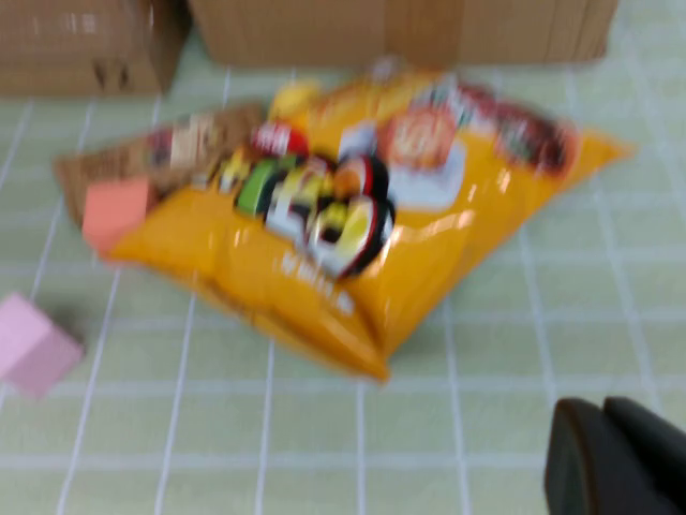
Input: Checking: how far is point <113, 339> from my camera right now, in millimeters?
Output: 364 millimeters
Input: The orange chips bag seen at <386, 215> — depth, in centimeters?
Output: 31.7 centimeters
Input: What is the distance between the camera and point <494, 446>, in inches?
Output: 12.7 inches
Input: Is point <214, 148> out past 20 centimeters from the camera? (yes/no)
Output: yes
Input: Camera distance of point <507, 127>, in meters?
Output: 0.345 meters
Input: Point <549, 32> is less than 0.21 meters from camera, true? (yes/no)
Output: no
